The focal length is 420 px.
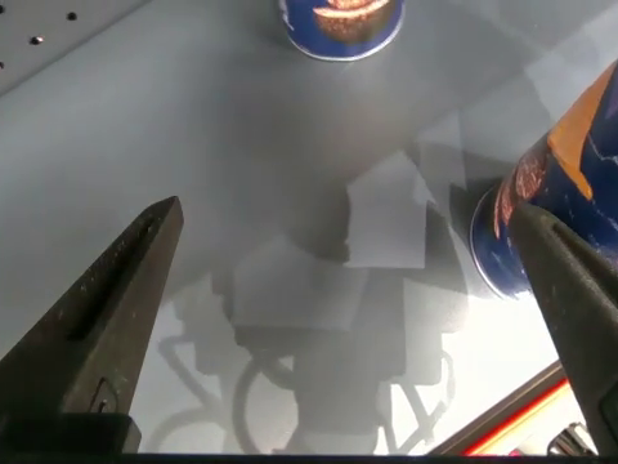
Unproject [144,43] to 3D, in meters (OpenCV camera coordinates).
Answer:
(-0.088, -0.101, 0.227)

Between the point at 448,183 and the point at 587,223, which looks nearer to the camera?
the point at 587,223

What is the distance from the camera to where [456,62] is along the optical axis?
8.24 inches

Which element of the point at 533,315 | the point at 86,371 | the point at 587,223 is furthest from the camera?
the point at 533,315

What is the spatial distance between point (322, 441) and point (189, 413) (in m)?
0.057

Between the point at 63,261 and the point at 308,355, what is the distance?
12.5 centimetres

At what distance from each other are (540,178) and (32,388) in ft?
0.430

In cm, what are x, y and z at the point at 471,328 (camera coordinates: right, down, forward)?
(6.8, 4.0, 17.5)

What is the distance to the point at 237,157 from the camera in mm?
205

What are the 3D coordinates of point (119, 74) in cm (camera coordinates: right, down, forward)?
(-10.1, -8.3, 22.4)

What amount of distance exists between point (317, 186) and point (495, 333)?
0.326ft

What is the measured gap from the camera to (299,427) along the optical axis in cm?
17.2

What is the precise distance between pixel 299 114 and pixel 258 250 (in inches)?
2.77

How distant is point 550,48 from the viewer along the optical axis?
207mm

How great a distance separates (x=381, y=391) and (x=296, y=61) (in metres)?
0.162

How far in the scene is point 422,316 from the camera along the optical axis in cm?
17.8

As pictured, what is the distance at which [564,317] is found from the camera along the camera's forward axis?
0.319 feet

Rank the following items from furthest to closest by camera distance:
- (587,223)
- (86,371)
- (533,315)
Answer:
(533,315), (587,223), (86,371)

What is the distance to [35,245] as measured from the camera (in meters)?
0.205

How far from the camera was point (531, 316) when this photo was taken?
0.174 m

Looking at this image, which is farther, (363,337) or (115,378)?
(363,337)

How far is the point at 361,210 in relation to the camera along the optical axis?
0.630 ft

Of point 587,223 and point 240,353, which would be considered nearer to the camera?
point 587,223
